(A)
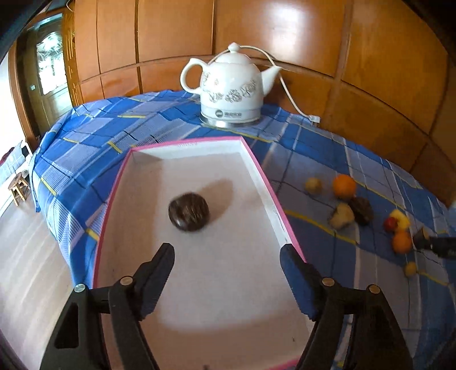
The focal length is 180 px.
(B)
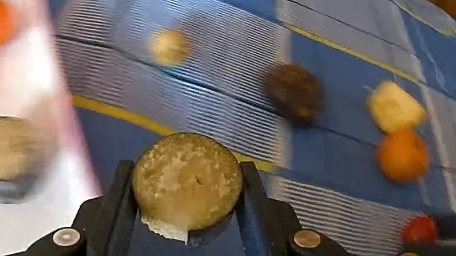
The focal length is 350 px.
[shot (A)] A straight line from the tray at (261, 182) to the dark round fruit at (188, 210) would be 95mm long.
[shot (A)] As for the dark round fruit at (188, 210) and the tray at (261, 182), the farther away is the tray.
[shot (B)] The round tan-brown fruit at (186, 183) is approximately 32mm in width.
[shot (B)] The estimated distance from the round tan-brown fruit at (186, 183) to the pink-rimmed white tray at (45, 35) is 137mm.
